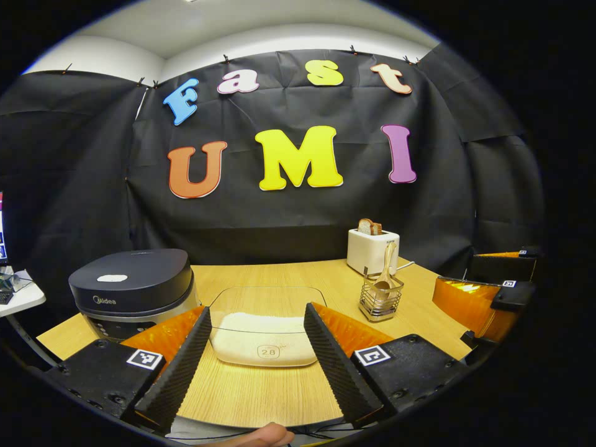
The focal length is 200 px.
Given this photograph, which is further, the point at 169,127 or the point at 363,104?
the point at 169,127

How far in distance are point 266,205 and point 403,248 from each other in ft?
1.992

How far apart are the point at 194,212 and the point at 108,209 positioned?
1.633ft

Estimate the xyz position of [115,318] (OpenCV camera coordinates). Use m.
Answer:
(-0.218, 0.140, 0.136)

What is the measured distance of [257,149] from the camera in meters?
0.788

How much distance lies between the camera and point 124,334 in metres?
0.141

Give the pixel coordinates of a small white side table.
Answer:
[16,302]

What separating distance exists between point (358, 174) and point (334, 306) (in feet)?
1.873

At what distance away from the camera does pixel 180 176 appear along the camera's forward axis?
803 mm

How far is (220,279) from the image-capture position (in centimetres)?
64.8

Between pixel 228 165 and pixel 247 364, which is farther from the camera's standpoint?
pixel 228 165

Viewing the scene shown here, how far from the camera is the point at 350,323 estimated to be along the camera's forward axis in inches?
4.09

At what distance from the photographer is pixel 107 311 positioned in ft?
0.434

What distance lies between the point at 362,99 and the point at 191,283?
3.303 ft

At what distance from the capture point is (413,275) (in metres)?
0.580

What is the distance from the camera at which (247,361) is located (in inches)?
8.58

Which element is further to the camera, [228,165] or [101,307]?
[228,165]

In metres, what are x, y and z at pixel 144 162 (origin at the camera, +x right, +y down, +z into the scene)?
(-0.797, -0.382, 0.769)
